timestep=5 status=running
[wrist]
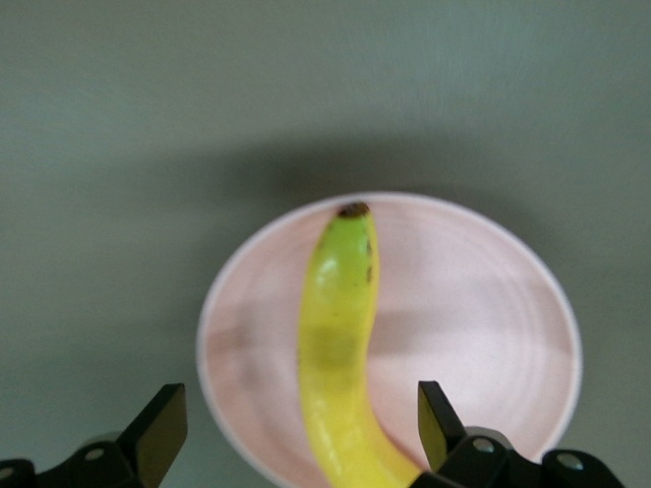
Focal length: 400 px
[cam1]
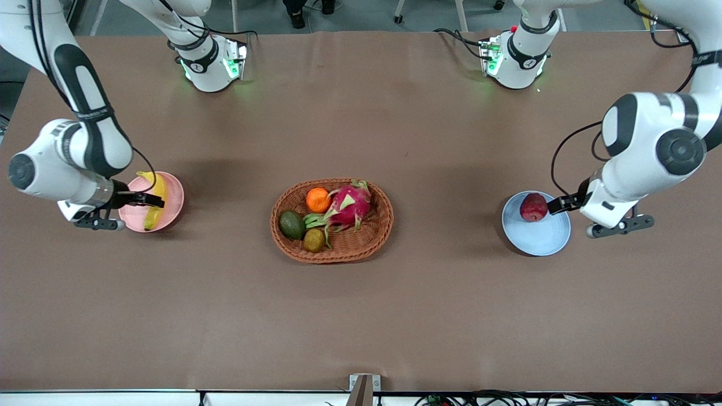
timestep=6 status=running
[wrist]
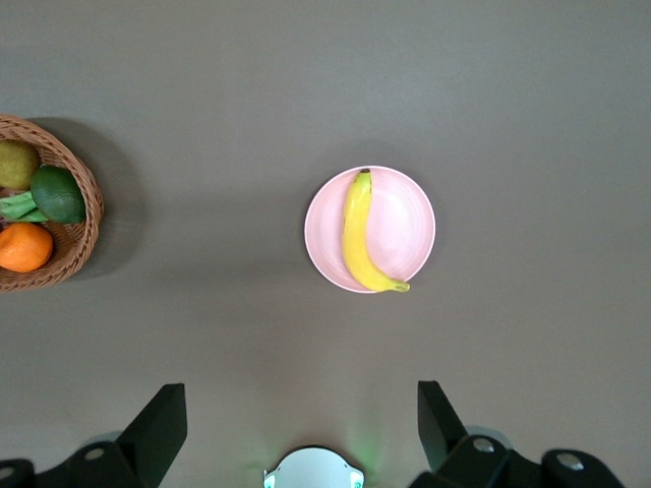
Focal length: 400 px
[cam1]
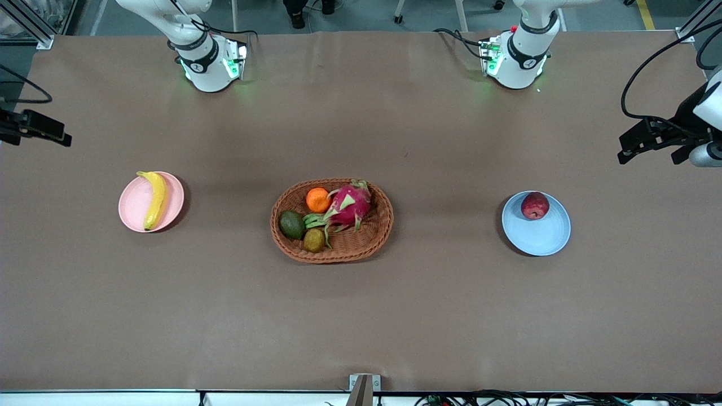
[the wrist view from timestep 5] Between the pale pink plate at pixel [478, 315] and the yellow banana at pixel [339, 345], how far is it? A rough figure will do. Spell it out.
Three inches

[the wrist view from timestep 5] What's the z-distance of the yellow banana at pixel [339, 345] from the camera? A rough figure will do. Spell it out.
Eight inches

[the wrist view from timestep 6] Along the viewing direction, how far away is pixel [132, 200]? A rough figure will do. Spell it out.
Twenty-four inches

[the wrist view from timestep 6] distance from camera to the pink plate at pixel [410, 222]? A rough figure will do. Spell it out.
Twenty-four inches

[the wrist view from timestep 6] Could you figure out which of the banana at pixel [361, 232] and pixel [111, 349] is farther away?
Pixel [111, 349]

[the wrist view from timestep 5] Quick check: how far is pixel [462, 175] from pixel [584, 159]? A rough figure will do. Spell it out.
Two inches

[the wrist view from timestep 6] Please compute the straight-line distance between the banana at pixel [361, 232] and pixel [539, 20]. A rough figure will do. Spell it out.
Fifteen inches

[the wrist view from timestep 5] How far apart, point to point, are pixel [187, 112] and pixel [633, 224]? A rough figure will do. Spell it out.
Nine inches

